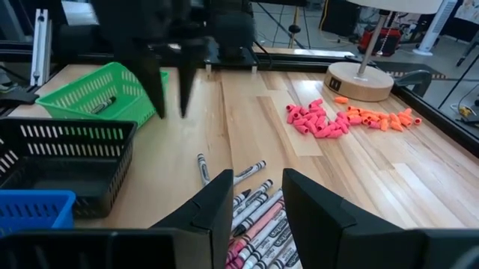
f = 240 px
Moving right, would the gripper be retreating from the grey crayon near (x=202, y=161)? (yes/no)
Answer: Yes
Which way do you shift the gripper sideways to narrow the gap between it and the green tray near (x=69, y=104)?
Answer: left
For the grey-white crayon near (x=258, y=167), the stationary target, which direction must the green tray near (x=69, y=104) be moved horizontally in the image?
Answer: right
Considering only the vertical axis of the image, is the green tray near (x=69, y=104) down or up from the grey crayon near (x=202, y=161)?
Answer: up
Answer up or down. In the frame, which way is the green tray near (x=69, y=104) from the grey-white crayon near (x=258, y=167)?
Answer: up
If the gripper moves 80 mm forward, will its fingertips overshoot the grey-white crayon near (x=258, y=167)? (yes/no)
Answer: No
